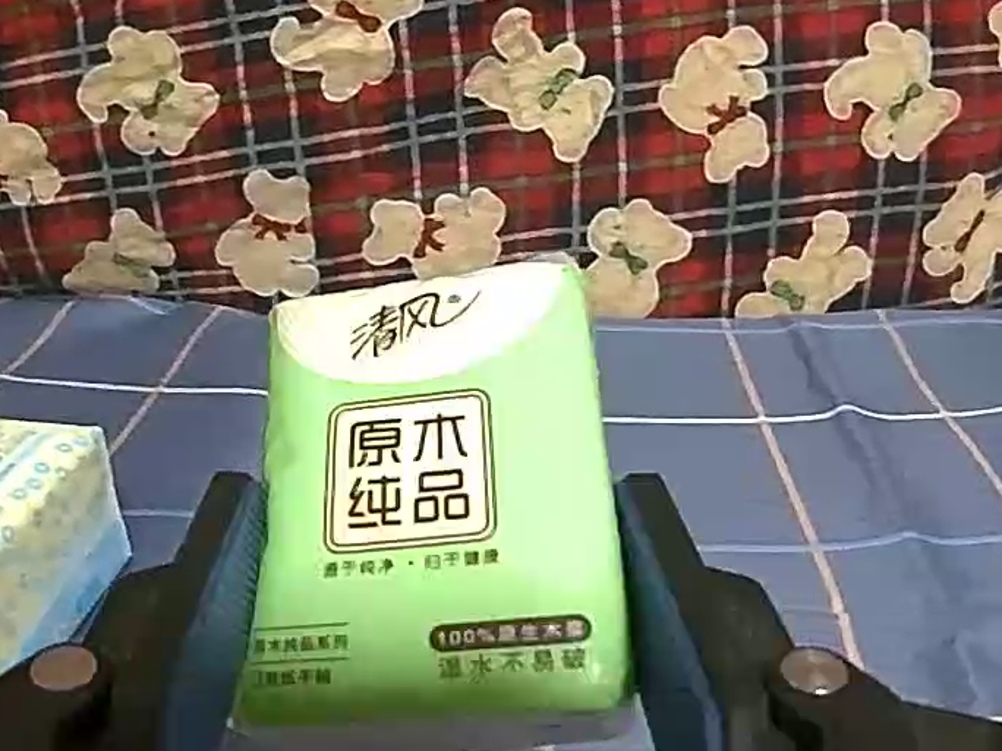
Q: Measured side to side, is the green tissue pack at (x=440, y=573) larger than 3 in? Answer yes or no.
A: No
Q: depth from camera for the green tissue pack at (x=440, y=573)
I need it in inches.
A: About 4.0 in
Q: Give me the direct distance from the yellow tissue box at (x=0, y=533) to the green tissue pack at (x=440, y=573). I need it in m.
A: About 0.156 m
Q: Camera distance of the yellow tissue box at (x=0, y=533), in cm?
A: About 20.6 cm
